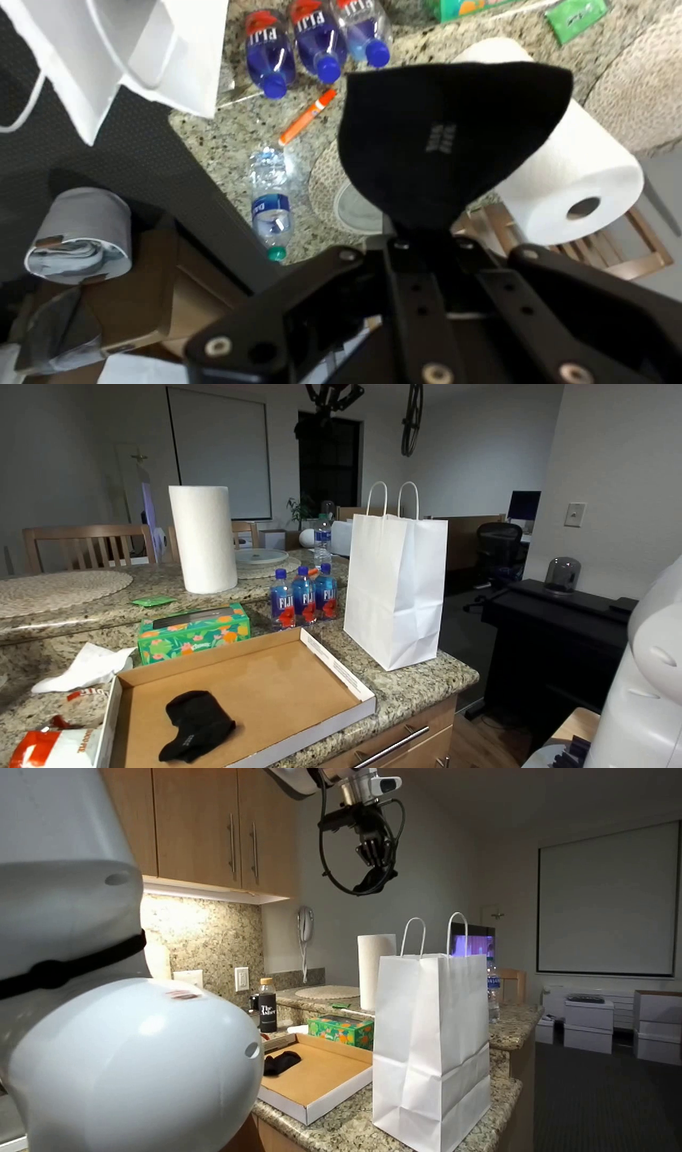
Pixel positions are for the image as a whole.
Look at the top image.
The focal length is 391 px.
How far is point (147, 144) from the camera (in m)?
1.590
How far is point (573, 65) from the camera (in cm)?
65.3
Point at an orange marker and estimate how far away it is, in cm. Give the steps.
Location: (307, 117)
Opposite edges: (279, 143), (334, 89)
Size in pixels = √((334 − 279)² + (143 − 89)²) = 77 px
True size ≈ 12.3 cm
Depth = focal length × true size ÷ size in pixels = 391 × 12.3 ÷ 77 = 62.5 cm
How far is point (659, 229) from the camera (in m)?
1.286
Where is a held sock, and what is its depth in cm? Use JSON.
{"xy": [448, 139], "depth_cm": 11.4}
